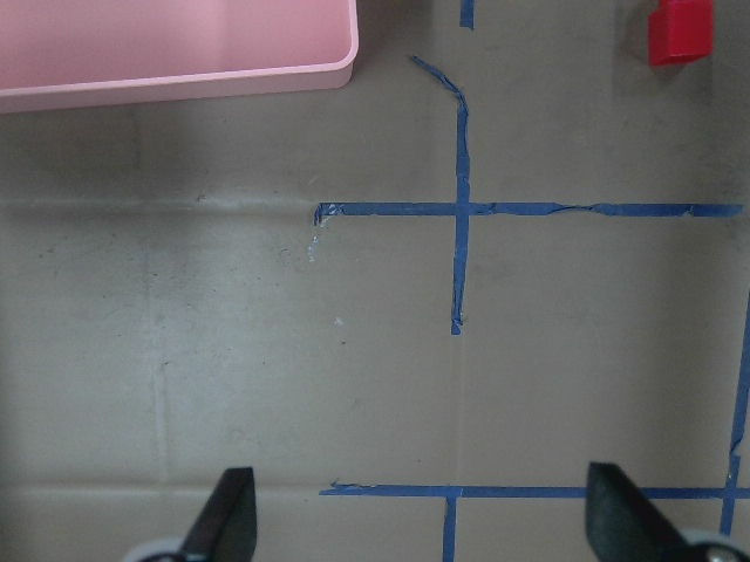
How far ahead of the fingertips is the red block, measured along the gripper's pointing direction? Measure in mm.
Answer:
about 243 mm
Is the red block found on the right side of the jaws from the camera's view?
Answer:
yes
